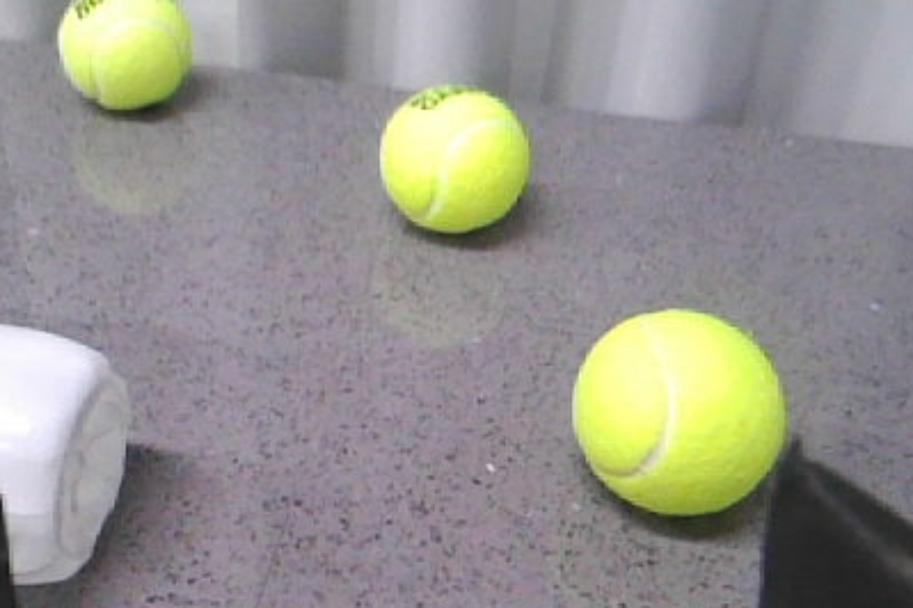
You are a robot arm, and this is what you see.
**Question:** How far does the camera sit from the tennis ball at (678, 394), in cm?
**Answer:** Approx. 34.8 cm.

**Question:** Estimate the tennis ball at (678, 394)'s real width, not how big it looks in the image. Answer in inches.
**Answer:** Approx. 2.6 in.

